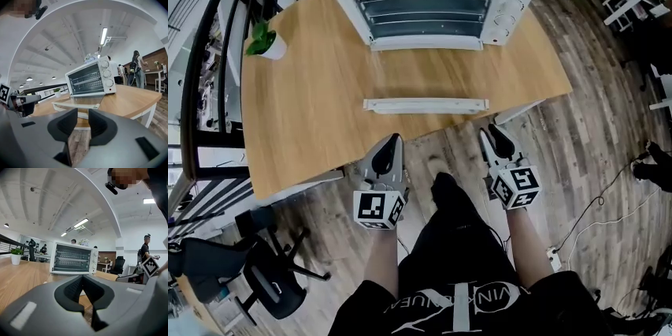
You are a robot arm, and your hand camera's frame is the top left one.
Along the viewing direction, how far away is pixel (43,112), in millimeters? Depth: 280 mm.
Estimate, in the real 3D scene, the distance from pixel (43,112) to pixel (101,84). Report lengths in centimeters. They're about 50.4 cm apart.
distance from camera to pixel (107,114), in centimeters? Estimated at 7.6 cm.
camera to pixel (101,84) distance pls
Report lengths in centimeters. Around 36.5 cm.
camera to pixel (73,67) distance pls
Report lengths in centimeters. 625.1 cm from the camera.
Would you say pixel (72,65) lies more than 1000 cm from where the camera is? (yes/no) no
